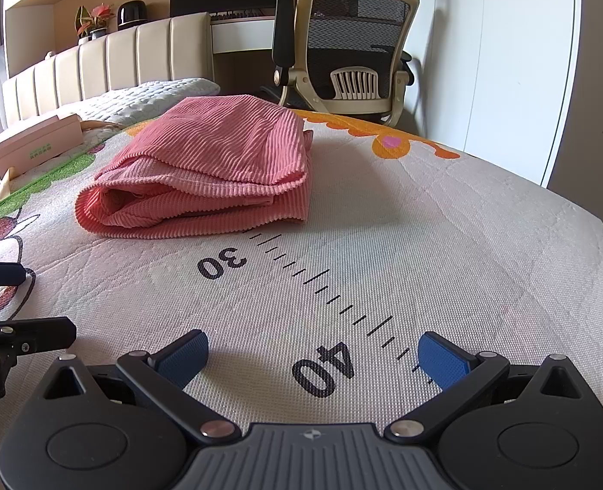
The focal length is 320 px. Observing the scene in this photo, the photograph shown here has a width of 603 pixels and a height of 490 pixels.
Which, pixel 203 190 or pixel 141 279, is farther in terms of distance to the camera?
pixel 203 190

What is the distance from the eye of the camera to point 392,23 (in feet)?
2.940

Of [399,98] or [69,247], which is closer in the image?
[69,247]

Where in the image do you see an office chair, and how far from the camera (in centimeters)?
(351, 49), 94.9 centimeters

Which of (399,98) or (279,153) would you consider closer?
(279,153)

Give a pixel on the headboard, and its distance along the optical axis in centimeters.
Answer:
(105, 62), 119.1 centimeters

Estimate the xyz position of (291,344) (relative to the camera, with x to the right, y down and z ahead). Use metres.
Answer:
(-0.005, 0.048, 0.149)

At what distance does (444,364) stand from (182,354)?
9.4cm

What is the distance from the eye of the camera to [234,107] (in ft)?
0.965

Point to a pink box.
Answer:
[36, 144]

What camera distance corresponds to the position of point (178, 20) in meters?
1.129

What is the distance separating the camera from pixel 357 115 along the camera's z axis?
107.2cm

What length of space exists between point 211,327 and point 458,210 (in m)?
0.201

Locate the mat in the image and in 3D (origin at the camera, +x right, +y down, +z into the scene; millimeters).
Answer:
(459,247), at (109, 1, 203)

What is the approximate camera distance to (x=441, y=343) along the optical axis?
10.7 centimetres

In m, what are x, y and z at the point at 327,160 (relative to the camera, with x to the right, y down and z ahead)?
(0.025, -0.083, 0.307)

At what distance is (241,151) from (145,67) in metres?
1.444

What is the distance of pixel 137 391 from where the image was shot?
0.223ft

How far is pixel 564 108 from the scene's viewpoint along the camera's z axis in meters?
0.410

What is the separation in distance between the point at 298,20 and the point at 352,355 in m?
0.986

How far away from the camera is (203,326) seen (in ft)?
0.516
